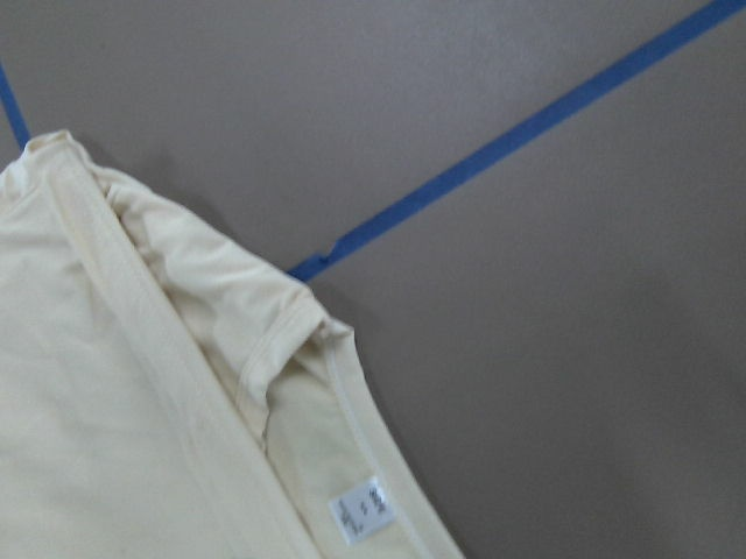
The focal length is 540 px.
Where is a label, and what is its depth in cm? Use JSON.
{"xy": [361, 511], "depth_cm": 24.1}
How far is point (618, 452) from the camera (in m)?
0.217
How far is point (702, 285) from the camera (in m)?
0.216
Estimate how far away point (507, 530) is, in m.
0.227
